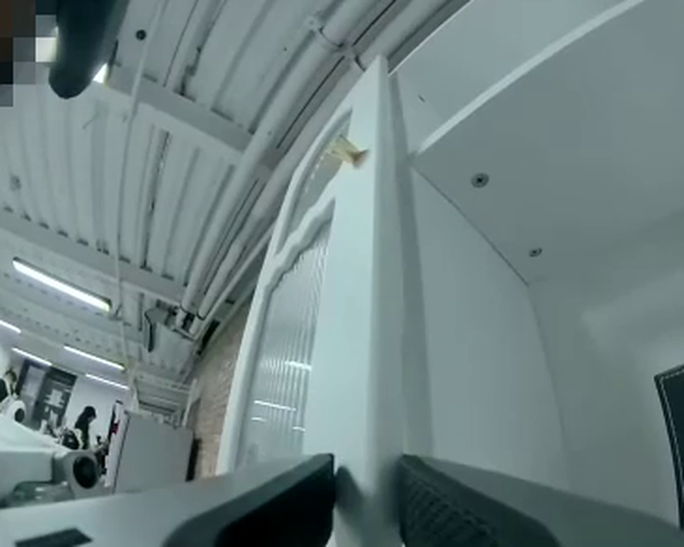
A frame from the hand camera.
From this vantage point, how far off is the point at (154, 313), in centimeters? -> 310.9cm
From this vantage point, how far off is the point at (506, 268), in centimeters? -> 29.8cm
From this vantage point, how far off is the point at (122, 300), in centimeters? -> 302.0cm
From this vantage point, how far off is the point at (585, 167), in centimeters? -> 20.0cm
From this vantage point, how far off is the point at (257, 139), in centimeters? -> 119.8cm
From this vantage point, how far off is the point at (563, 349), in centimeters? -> 26.2cm
